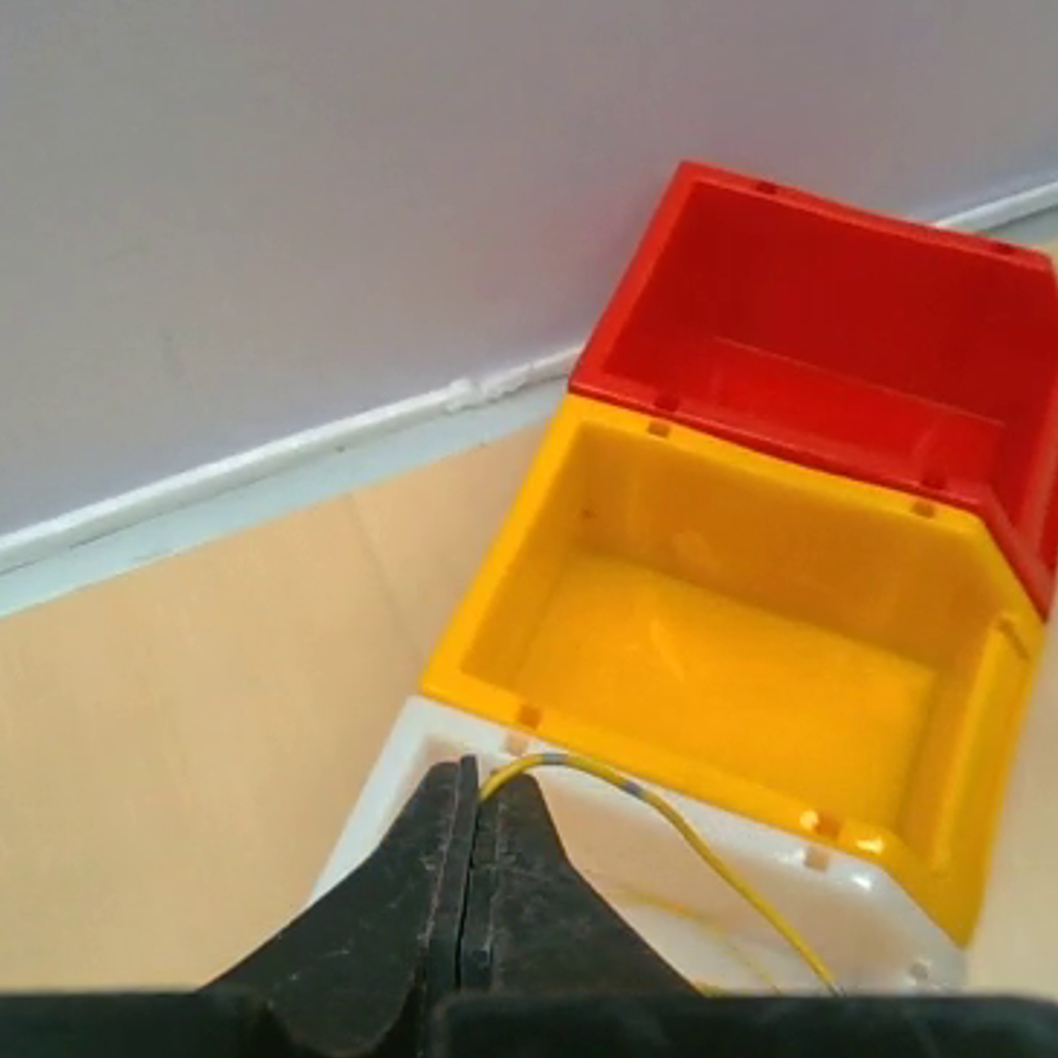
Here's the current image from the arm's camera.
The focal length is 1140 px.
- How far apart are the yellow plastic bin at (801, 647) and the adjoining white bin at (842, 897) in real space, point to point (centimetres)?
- 13 centimetres
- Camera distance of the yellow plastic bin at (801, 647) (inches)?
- 17 inches
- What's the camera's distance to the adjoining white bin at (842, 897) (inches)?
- 12 inches
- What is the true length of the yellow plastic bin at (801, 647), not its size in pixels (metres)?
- 0.18 metres
